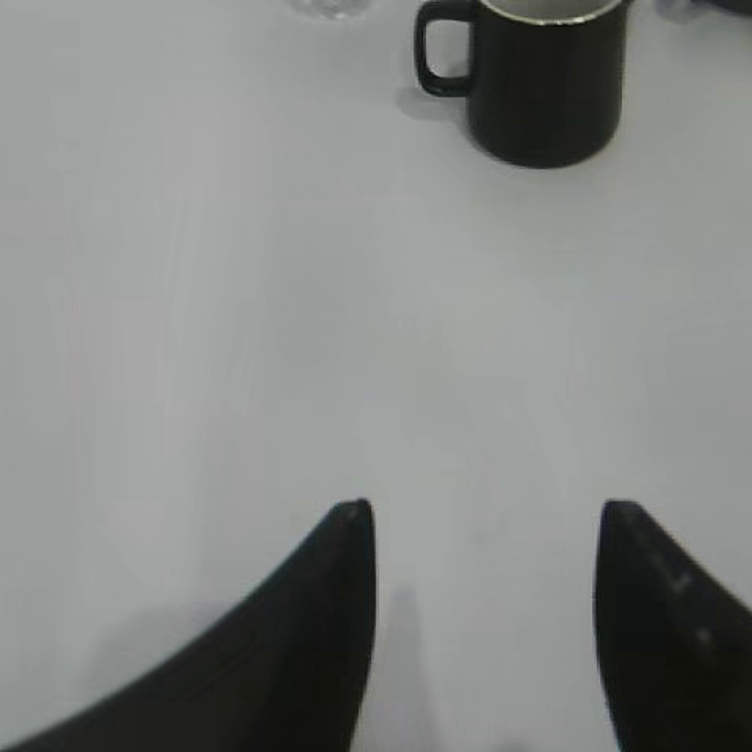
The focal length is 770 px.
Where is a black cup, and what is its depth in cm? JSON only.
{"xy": [544, 82], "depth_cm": 39.3}
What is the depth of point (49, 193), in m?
0.43
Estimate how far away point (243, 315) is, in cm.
37.5
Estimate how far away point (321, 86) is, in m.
0.49
